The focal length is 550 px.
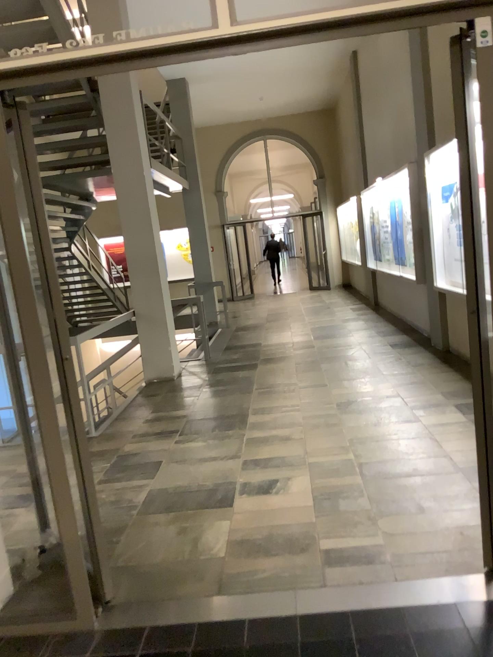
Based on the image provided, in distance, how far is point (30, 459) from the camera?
92.5 inches

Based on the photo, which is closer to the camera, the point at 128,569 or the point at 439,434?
the point at 128,569

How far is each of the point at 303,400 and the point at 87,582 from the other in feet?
9.69

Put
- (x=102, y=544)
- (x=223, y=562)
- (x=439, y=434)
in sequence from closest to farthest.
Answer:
(x=223, y=562) < (x=102, y=544) < (x=439, y=434)

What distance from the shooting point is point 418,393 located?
15.9 ft

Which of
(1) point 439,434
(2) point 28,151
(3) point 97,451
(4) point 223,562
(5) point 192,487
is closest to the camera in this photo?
(2) point 28,151

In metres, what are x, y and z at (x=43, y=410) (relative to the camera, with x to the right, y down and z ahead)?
(-0.78, 0.32, 2.09)

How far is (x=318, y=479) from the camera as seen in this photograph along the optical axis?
3.33 m

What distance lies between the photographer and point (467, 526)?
8.63 ft

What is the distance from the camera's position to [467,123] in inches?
75.4

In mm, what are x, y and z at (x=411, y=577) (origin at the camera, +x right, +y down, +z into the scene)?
(685, 1052, 2285)

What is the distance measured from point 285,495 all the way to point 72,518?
138 cm

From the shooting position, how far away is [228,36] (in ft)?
6.01

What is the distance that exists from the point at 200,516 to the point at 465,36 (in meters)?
2.58

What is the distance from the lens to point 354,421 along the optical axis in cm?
430

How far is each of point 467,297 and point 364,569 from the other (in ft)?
4.08

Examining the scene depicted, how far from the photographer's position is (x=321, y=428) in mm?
4219

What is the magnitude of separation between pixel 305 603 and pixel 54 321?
1515 millimetres

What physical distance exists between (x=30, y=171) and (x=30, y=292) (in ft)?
1.49

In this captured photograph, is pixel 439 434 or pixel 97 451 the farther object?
pixel 97 451

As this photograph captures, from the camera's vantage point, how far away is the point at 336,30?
1775mm

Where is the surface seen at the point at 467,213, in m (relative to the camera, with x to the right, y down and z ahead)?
(0.80, -0.41, 1.99)
